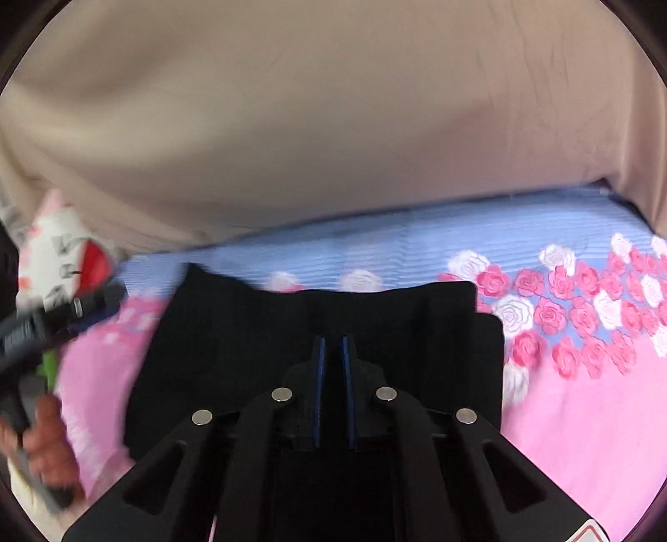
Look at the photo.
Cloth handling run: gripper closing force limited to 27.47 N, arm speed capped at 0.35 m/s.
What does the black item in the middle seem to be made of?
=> Fabric
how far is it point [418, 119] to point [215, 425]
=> 20.6cm
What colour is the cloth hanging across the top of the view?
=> Beige
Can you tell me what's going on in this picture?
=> A gripper reaches toward a piece of black cloth lying on a flowery pink and blue fabric, with beige cloth behind it and a hand holding another dark device at the left.
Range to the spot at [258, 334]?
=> 19.9cm
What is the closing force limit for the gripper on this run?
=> 27.47 N
